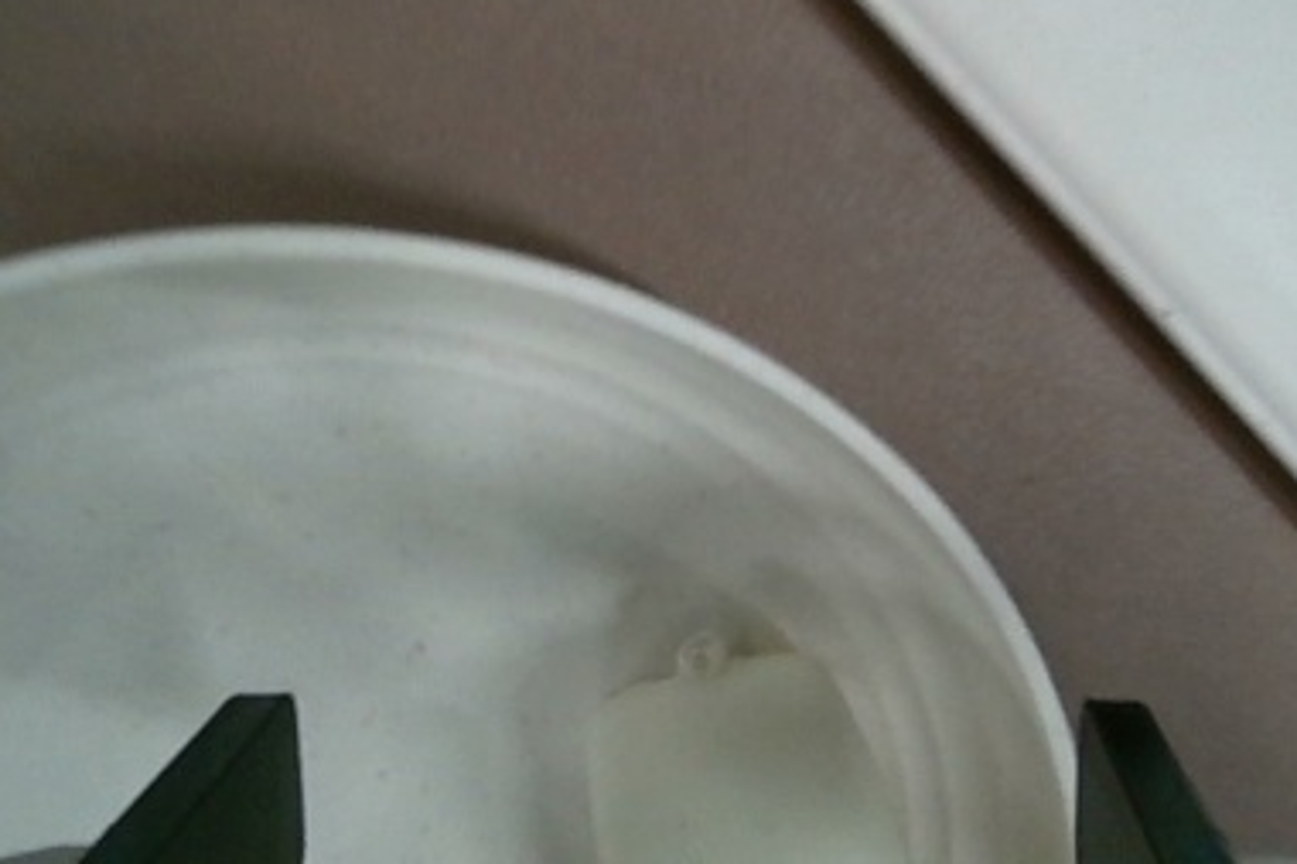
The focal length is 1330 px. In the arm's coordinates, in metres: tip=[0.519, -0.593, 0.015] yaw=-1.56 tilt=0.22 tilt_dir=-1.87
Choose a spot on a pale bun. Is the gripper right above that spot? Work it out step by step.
Pale bun: pixel (742, 845)
Spot straight below the gripper: (688, 778)
Gap right in the picture ≈ 0.005 m
Gap up in the picture ≈ -0.002 m
Picture right, in the arm's axes = (cos(yaw), sin(yaw)) = (cos(-1.56), sin(-1.56)) = (0.011, -1.000)
Picture up, in the arm's axes = (-sin(yaw), cos(yaw)) = (1.000, 0.011)
Move = gap right × picture right + gap up × picture up = 0.005 × (0.011, -1.000) + (-0.002) × (1.000, 0.011) = (-0.002, -0.005) m
New position = tip + move = (0.519, -0.593) + (-0.002, -0.005) = (0.517, -0.598) m
Distance to move = √((-0.002)² + (-0.005)²) = 0.005 m
Lined up (within 0.02 m)? 0.005 < 0.02, so yes
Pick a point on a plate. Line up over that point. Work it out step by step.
Plate: pixel (182, 466)
Spot straight below the gripper: (688, 778)
Gap right in the picture ≈ -0.058 m
Gap up in the picture ≈ 0.042 m
Picture right, in the arm's axes = (cos(yaw), sin(yaw)) = (cos(-1.56), sin(-1.56)) = (0.011, -1.000)
Picture up, in the arm's axes = (-sin(yaw), cos(yaw)) = (1.000, 0.011)
Move = gap right × picture right + gap up × picture up = -0.058 × (0.011, -1.000) + 0.042 × (1.000, 0.011) = (0.041, 0.058) m
New position = tip + move = (0.519, -0.593) + (0.041, 0.058) = (0.560, -0.535) m
Distance to move = √(0.041² + 0.058²) = 0.071 m
Already lined up (within 0.02 m)? 0.071 ≥ 0.02, so no
